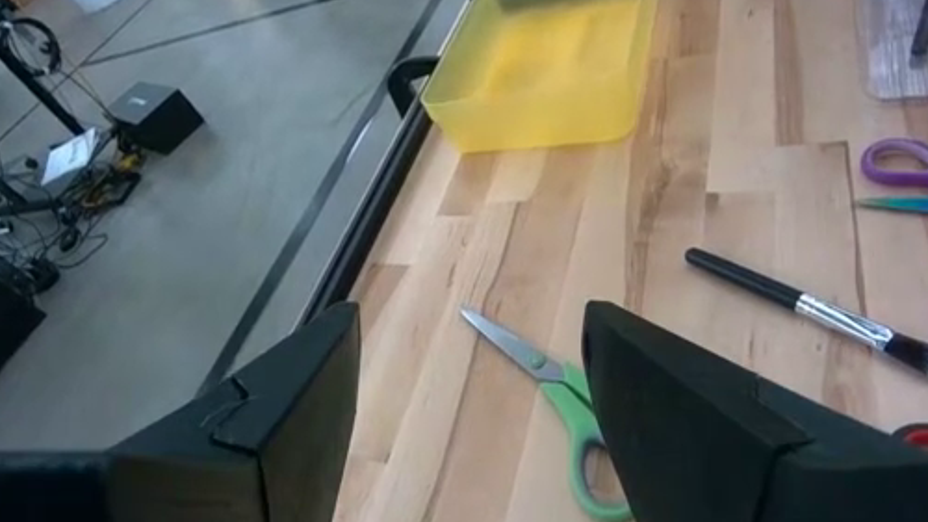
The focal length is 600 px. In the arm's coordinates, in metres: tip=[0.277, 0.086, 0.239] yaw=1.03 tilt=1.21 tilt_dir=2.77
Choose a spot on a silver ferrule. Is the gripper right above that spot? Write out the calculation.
Silver ferrule: at (828, 314)
Where the gripper would land: below the image
Offset right in the image: about 0.125 m
Offset up in the image: about 0.138 m
Image right, in the arm's axes = (cos(yaw), sin(yaw)) = (cos(1.03), sin(1.03)) = (0.515, 0.857)
Image up, in the arm's axes = (-sin(yaw), cos(yaw)) = (-0.857, 0.515)
Move = offset right * image right + offset up * image up = 0.125 * (0.515, 0.857) + 0.138 * (-0.857, 0.515) = (-0.054, 0.178) m
Goal = tip + move = (0.277, 0.086) + (-0.054, 0.178) = (0.223, 0.264) m
Length of the move = sqrt((-0.054)^2 + 0.178^2) = 0.186 m
Lined up (within 0.02 m)? 0.186 >= 0.02, so no
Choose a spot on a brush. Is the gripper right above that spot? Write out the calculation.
Brush: at (906, 350)
Where the gripper would land: below the image
Offset right in the image: about 0.148 m
Offset up in the image: about 0.110 m
Image right, in the arm's axes = (cos(yaw), sin(yaw)) = (cos(1.03), sin(1.03)) = (0.515, 0.857)
Image up, in the arm's axes = (-sin(yaw), cos(yaw)) = (-0.857, 0.515)
Move = offset right * image right + offset up * image up = 0.148 * (0.515, 0.857) + 0.110 * (-0.857, 0.515) = (-0.018, 0.183) m
Goal = tip + move = (0.277, 0.086) + (-0.018, 0.183) = (0.259, 0.269) m
Length of the move = sqrt((-0.018)^2 + 0.183^2) = 0.184 m
Lined up (within 0.02 m)? 0.184 >= 0.02, so no
